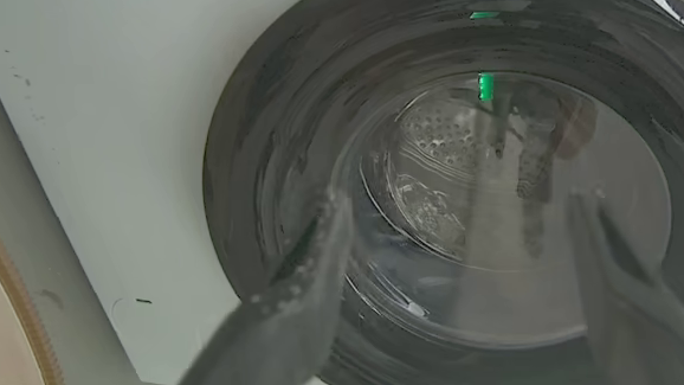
Operator: Find out if the point at (401, 90) is farther than 0.31 m from the camera
Robot: Yes.
Operator: Would you say the point at (524, 110) sits under 0.3 m away from the camera?
Robot: No.
Operator: Range to the point at (258, 14)?
Robot: Looks like 0.469 m.
Operator: Range to the point at (299, 21)?
Robot: I'd estimate 0.429 m.
